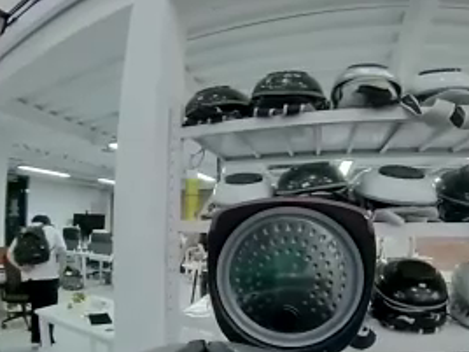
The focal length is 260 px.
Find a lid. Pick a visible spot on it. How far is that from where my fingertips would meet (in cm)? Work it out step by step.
Where the fingertips would meet: at (189, 339), depth ~ 10.7 cm
Lid: at (291, 275), depth ~ 41.5 cm
Forward = object depth - fingertip depth = 41.5 - 10.7 = 30.8 cm
Right of the fingertips ~ 14.7 cm
Down from the fingertips ~ 4.7 cm
Distance = sqrt(forward**2 + right**2 + down**2) = sqrt(30.8**2 + 14.7**2 + 4.7**2) = 34.5 cm
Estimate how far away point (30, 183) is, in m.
5.271
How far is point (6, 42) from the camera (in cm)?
176.9
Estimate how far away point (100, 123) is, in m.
3.695
